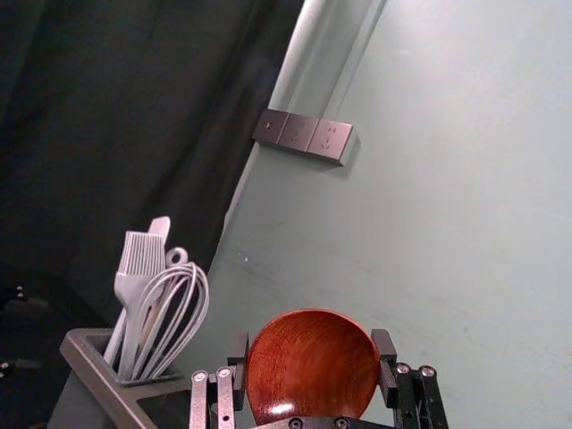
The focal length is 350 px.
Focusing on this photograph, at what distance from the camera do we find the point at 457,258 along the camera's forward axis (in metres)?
0.655

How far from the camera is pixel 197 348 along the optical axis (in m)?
0.896

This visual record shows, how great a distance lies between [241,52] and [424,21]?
42.9 cm

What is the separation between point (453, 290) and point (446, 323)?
60 millimetres

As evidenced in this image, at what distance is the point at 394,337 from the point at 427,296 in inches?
4.03

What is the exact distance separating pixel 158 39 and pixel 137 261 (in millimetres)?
653

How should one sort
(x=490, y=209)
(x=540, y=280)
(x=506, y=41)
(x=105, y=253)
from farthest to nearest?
(x=105, y=253) > (x=506, y=41) > (x=490, y=209) > (x=540, y=280)

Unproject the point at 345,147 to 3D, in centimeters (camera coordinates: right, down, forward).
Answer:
(13.4, -15.0, 78.4)

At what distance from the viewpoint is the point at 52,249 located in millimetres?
741

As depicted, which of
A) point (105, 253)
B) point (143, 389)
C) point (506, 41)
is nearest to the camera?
point (143, 389)

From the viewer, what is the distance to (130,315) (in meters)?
0.248

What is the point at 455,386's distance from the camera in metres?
0.612

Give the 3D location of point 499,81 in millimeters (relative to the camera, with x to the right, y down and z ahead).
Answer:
(421, -263, 686)

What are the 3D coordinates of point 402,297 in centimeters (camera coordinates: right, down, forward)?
(23.0, 16.0, 68.7)

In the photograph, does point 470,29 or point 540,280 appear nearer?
point 540,280

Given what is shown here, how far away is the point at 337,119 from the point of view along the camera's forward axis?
2.780 ft

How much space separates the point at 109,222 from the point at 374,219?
58.9 centimetres

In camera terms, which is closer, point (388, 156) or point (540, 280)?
point (540, 280)

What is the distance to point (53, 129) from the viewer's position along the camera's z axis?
677 millimetres

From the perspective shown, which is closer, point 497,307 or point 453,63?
point 497,307

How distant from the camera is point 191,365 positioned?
89.1 centimetres

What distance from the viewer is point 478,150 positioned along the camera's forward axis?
67.8cm

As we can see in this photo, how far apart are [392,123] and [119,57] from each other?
1.931 feet
